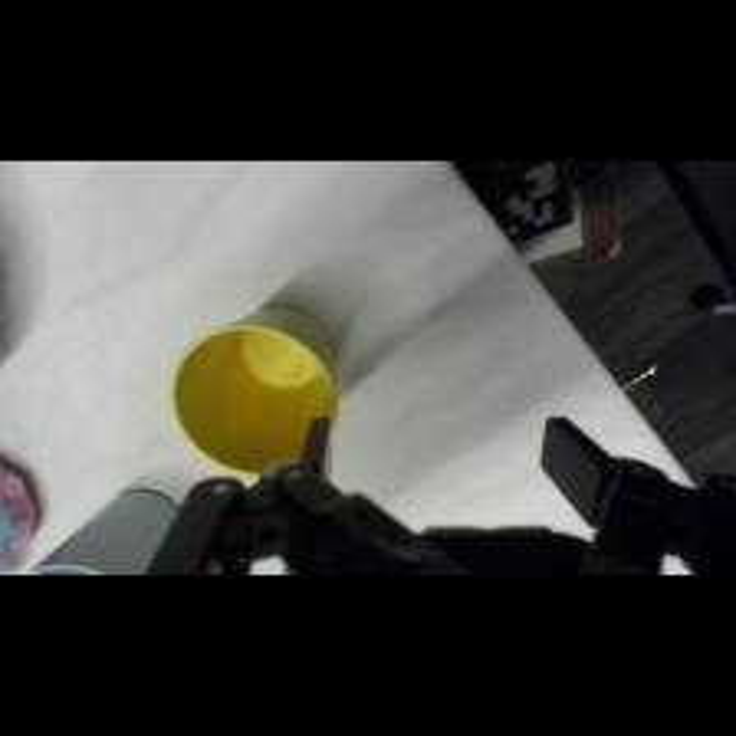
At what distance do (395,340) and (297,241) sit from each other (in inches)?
3.35

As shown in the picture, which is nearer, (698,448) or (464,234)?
(464,234)

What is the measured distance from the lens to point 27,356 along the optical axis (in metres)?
0.261

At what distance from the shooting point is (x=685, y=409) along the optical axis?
1361 mm

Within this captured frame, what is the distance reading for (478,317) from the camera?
0.251 m

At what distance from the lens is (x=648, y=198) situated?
3.727 feet

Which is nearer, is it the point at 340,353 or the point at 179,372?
the point at 179,372

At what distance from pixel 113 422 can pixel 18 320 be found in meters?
0.085

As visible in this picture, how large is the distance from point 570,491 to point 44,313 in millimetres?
307

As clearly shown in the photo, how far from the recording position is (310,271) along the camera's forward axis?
241 mm

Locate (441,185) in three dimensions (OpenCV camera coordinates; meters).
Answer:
(0.041, -0.106, 0.224)

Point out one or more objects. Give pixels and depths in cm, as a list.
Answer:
- yellow cup (254,395): 24.9 cm

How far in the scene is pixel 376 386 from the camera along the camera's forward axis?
26.7 centimetres

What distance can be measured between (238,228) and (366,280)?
8.1 cm

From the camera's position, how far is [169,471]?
0.293 meters

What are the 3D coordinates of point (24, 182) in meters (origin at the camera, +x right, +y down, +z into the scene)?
(-0.195, -0.108, 0.224)

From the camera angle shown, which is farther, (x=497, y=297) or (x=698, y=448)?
(x=698, y=448)

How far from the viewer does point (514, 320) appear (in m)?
0.251
